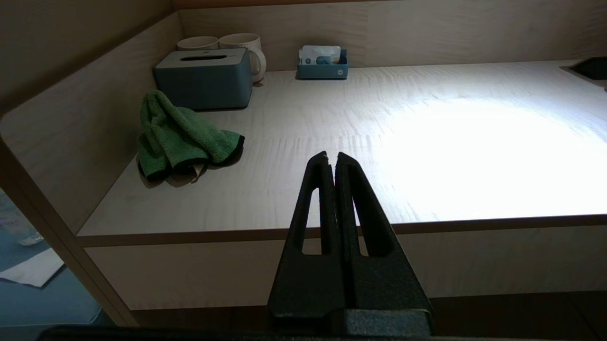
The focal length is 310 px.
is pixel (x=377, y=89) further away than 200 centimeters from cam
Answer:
no
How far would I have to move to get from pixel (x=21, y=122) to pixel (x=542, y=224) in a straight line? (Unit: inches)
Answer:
about 22 inches
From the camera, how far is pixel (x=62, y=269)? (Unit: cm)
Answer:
about 59 centimeters
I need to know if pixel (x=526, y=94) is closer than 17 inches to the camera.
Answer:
no
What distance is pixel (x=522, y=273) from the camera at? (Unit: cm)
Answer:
about 42 centimeters
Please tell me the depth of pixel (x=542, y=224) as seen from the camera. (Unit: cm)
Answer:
about 37 centimeters
